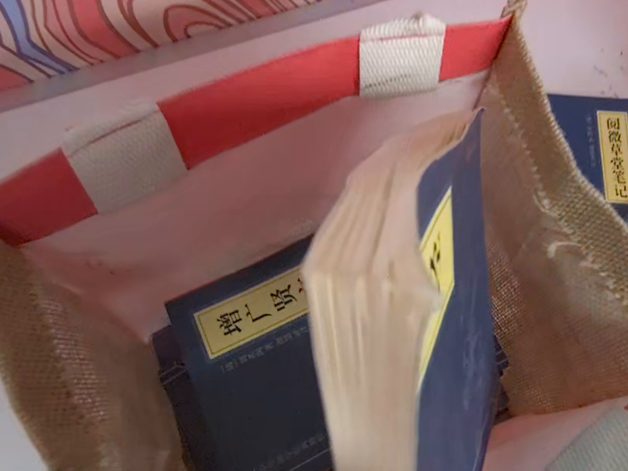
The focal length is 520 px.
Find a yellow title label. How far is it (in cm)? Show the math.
Position in the image: (619, 167)
Endpoints: (612, 111), (622, 203)
Size in pixels = √((622 − 612)² + (203 − 111)²) = 93 px
Actual size ≈ 9.3 cm
Depth = focal length × actual size ÷ size in pixels = 520 × 9.3 ÷ 93 = 52.0 cm
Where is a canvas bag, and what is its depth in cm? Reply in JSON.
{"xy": [182, 189], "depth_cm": 23.2}
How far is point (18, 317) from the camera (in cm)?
18.2
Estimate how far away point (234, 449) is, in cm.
30.8
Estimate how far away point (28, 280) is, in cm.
19.6
